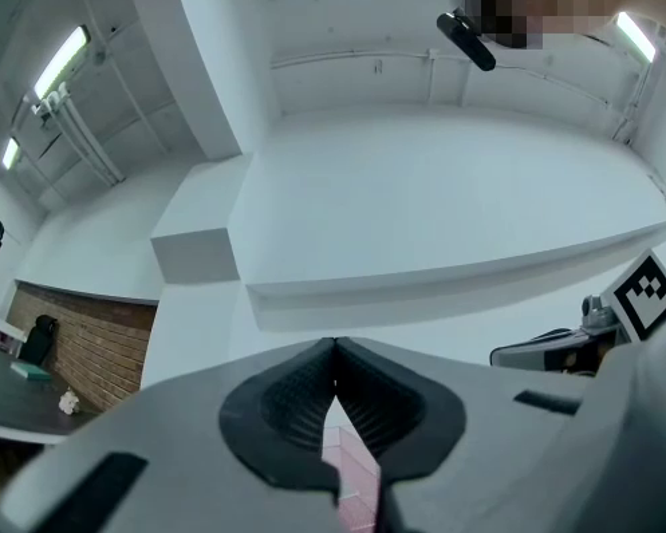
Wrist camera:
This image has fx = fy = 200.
For this image, determine the depth of point [261, 173]. Roughly is fine. Tell me briefly. Close to 944 mm.
For this image, determine the depth of point [271, 339]. Roughly is fine. Tell me briefly. Close to 785 mm.
For this image, determine the depth of point [353, 125]. Roughly is fine. Tell me briefly. Close to 1255 mm.
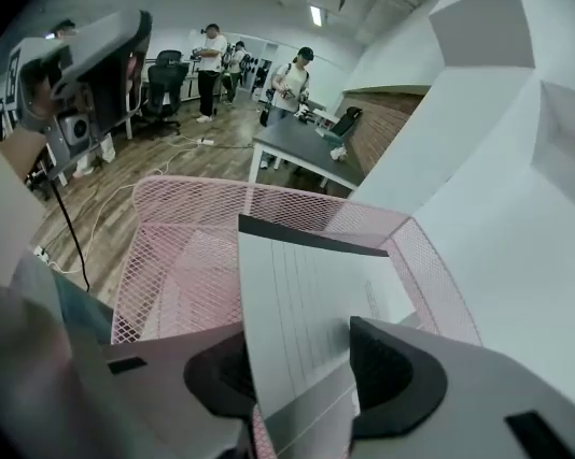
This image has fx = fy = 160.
For this image, determine the depth of point [176, 130]. Roughly is fine. Tell me briefly. Close to 2063 mm.
For this image, determine the depth of point [302, 160]. Roughly is fine. Tell me briefly. Close to 953 mm.
For this image, determine the depth of point [448, 234]. Roughly is fine. Tell me briefly. Close to 335 mm.
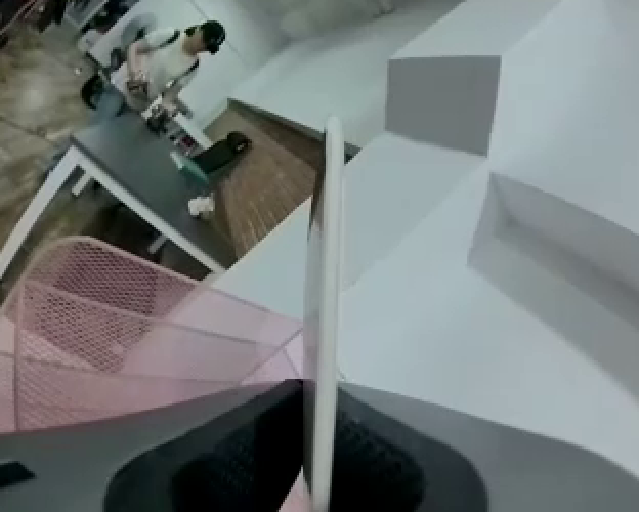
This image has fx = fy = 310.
For this image, determine the depth of point [341, 117]. Roughly is fine. Tell me briefly. Close to 1314 mm.
For this image, determine the depth of point [228, 220]. Roughly is fine. Tell me briefly. Close to 1710 mm.
For this image, determine the depth of point [306, 195]. Roughly is fine. Tell me briefly. Close to 1351 mm.
